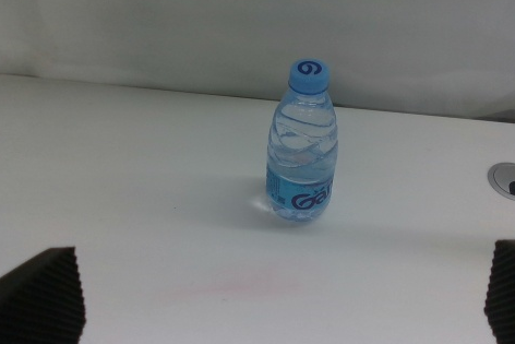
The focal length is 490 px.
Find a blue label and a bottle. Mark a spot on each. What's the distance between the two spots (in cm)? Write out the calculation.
Blue label: at (296, 196), depth ≈ 45.8 cm
Bottle: at (303, 145), depth ≈ 42.8 cm
Difference across the image ≈ 4.7 cm
Depth difference = 45.8 − 42.8 = 3.0 cm
Straight-line distance = √(difference across the image² + depth difference²) = √(4.7² + 3.0²) = 5.6 cm
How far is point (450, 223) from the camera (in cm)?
49.0
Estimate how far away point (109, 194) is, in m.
0.499
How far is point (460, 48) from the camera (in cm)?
58.2
